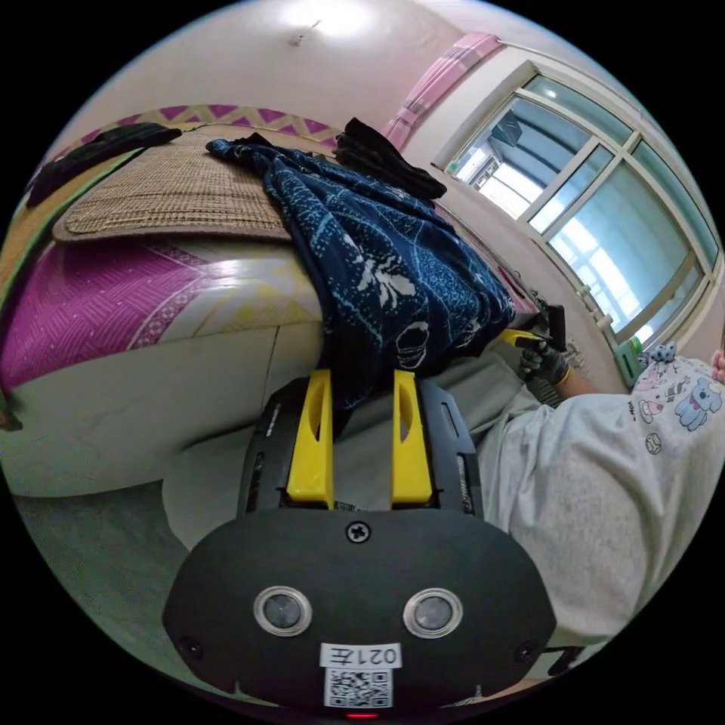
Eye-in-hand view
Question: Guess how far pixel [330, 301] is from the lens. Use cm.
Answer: 13.7 centimetres

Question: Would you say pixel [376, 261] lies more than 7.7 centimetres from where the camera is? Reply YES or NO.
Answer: YES

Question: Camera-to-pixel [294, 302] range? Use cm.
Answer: 12.7 centimetres

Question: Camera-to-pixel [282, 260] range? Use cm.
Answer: 13.2 centimetres

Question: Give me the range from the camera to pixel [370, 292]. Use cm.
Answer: 15.1 centimetres

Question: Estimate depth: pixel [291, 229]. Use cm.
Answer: 14.3 centimetres

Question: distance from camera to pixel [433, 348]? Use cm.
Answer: 26.1 centimetres

